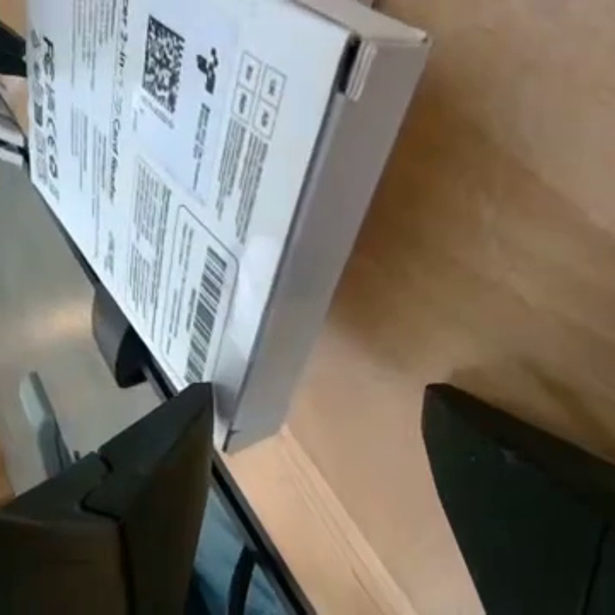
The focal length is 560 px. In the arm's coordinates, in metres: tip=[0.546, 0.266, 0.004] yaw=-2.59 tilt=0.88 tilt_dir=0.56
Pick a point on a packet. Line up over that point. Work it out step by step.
Packet: pixel (226, 188)
Where the gripper would land: (318, 404)
Gap right in the picture ≈ -0.008 m
Gap up in the picture ≈ 0.042 m
Picture right, in the arm's axes = (cos(yaw), sin(yaw)) = (cos(-2.59), sin(-2.59)) = (-0.852, -0.524)
Picture up, in the arm's axes = (-sin(yaw), cos(yaw)) = (0.524, -0.852)
Move = gap right × picture right + gap up × picture up = -0.008 × (-0.852, -0.524) + 0.042 × (0.524, -0.852) = (0.029, -0.032) m
Goal = tip + move = (0.546, 0.266) + (0.029, -0.032) = (0.575, 0.234) m
Distance to move = √(0.029² + (-0.032)²) = 0.043 m
Lined up before the move (within 0.02 m)? 0.043 ≥ 0.02, so no
